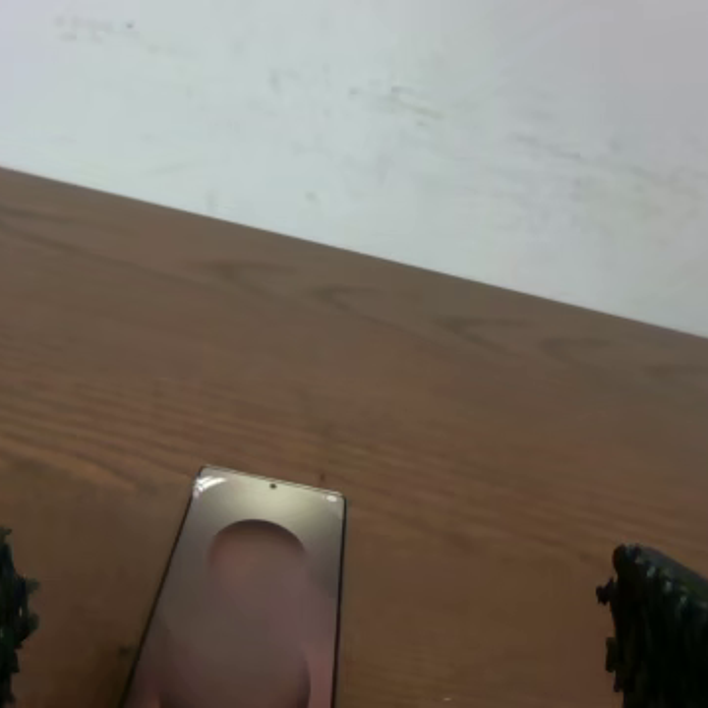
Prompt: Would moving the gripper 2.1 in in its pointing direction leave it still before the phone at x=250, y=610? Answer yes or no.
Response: Yes

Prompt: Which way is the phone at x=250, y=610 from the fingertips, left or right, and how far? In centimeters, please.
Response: 3.5 cm left

